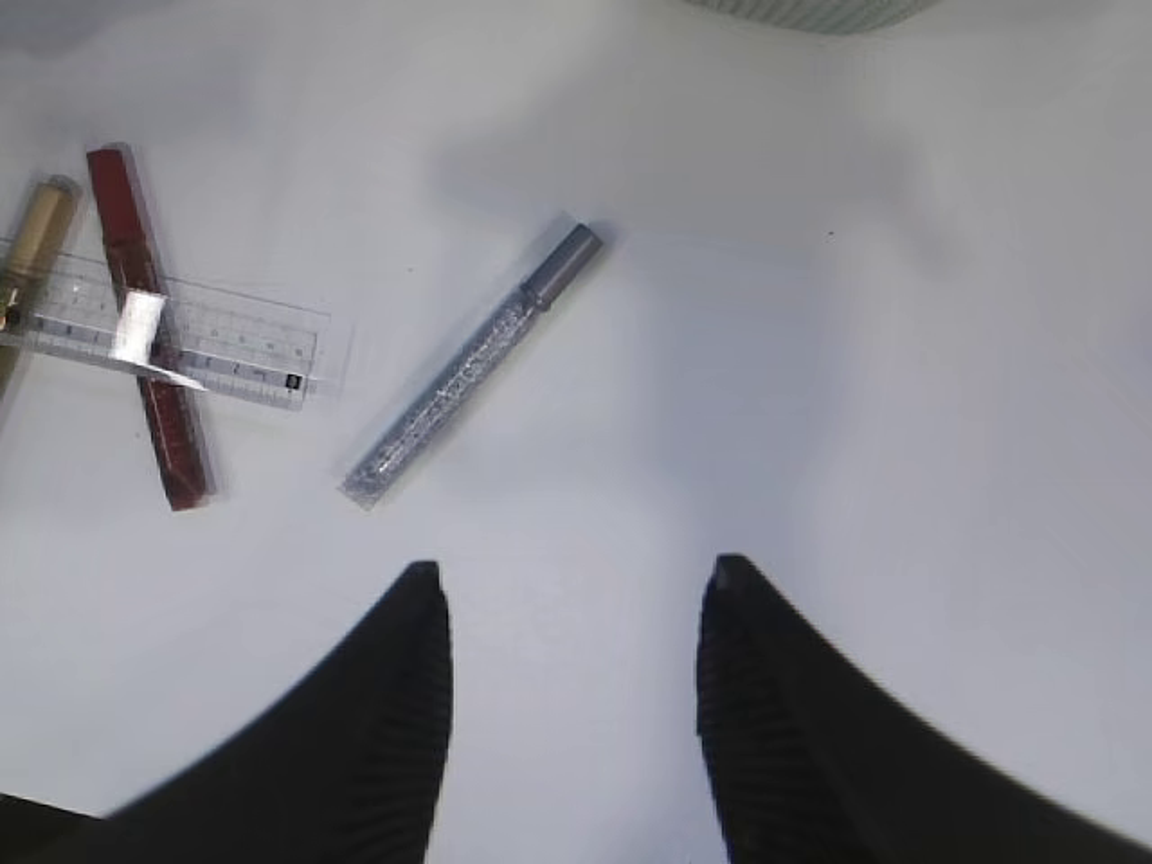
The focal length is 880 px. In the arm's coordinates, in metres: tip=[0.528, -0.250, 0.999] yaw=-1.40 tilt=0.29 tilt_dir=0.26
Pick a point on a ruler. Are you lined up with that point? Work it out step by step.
Ruler: at (238, 346)
Spot straight below the gripper: (575, 388)
Gap right in the image ≈ -0.123 m
Gap up in the image ≈ 0.016 m
Image right, in the arm's axes = (cos(yaw), sin(yaw)) = (cos(-1.40), sin(-1.40)) = (0.170, -0.985)
Image up, in the arm's axes = (-sin(yaw), cos(yaw)) = (0.985, 0.170)
Move = gap right × image right + gap up × image up = -0.123 × (0.170, -0.985) + 0.016 × (0.985, 0.170) = (-0.005, 0.124) m
Goal = tip + move = (0.528, -0.250) + (-0.005, 0.124) = (0.523, -0.126) m
Distance to move = √((-0.005)² + 0.124²) = 0.124 m
Lined up (within 0.02 m)? 0.124 ≥ 0.02, so no
